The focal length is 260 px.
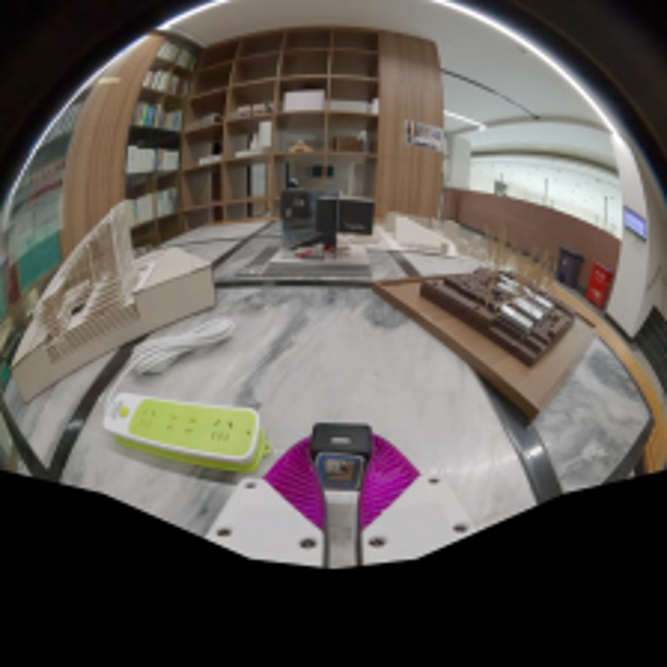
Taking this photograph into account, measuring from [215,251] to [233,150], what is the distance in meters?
2.381

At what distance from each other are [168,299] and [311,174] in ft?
20.604

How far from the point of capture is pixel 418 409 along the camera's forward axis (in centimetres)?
28.4

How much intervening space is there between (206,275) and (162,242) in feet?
8.671

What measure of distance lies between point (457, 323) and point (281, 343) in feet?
1.043

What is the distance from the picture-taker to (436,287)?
0.506m

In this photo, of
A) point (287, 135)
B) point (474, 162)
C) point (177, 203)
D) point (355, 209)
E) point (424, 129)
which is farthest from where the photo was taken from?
point (474, 162)

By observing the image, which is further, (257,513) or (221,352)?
(221,352)

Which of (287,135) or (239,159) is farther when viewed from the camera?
(287,135)

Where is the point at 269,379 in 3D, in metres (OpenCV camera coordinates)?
(-0.082, 0.059, 0.322)

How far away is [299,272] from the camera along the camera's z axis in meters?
0.650

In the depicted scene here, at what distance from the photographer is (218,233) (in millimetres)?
1248

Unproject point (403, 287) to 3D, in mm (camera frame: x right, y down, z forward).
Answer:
(161, -106, 586)

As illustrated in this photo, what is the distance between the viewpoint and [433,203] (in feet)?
7.960

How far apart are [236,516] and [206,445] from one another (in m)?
0.156

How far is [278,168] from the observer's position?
8.717ft

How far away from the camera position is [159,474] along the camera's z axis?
184mm

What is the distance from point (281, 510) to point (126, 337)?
1.521 ft

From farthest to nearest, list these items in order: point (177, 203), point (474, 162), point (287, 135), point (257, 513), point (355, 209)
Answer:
1. point (474, 162)
2. point (287, 135)
3. point (177, 203)
4. point (355, 209)
5. point (257, 513)

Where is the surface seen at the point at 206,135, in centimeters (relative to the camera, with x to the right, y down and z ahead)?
(-153.0, -237.6, 212.8)

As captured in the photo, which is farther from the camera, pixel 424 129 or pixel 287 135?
pixel 287 135

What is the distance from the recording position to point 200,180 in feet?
8.338

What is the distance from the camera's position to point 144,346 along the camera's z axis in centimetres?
30.6
